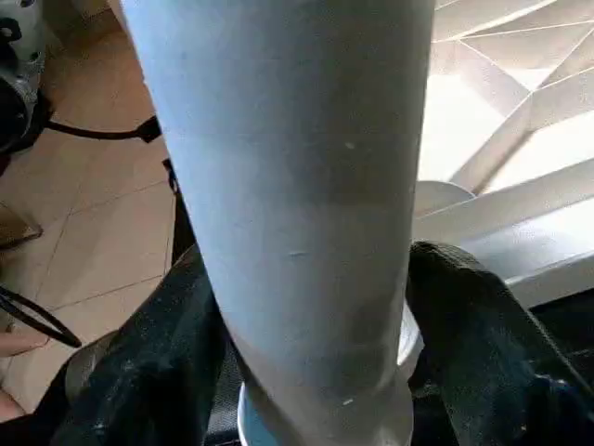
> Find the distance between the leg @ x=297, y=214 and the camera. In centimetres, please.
approximately 5.4 centimetres
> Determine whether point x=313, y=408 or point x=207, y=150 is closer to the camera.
point x=207, y=150
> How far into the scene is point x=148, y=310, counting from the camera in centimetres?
approximately 6.9 centimetres
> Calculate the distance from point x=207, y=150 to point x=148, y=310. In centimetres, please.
approximately 3.4 centimetres
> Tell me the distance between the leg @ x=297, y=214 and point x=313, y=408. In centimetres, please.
approximately 4.6 centimetres
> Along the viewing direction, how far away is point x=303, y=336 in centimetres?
approximately 6.7 centimetres
